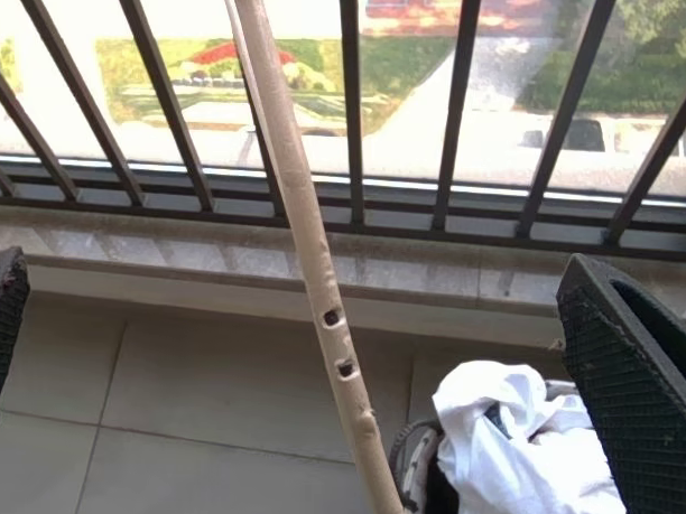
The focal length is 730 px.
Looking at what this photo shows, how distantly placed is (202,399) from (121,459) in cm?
20.2

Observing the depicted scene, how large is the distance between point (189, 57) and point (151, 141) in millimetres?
238

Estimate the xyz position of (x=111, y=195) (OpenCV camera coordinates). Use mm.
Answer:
(-417, -112, 1279)

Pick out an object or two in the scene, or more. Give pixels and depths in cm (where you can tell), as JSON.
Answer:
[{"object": "white garment", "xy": [545, 496], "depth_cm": 94.6}, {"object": "cream hanger", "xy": [336, 361]}]

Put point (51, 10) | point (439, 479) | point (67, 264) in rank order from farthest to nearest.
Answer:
1. point (67, 264)
2. point (439, 479)
3. point (51, 10)

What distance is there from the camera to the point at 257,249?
1.289m

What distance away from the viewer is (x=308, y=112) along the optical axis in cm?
106.1

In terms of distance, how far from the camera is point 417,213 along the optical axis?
4.059 feet

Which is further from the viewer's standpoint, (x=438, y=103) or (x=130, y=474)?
(x=130, y=474)

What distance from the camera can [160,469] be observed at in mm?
1390

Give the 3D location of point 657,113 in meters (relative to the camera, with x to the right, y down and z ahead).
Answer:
(0.387, -0.178, 1.002)

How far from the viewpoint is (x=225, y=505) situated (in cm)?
135.8

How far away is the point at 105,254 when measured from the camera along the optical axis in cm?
129.6

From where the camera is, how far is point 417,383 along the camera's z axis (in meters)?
1.458

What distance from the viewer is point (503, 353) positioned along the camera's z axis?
1433 millimetres

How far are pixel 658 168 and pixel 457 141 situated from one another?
0.257m

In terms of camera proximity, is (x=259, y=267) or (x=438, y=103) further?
(x=259, y=267)

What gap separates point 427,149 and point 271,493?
2.303 ft
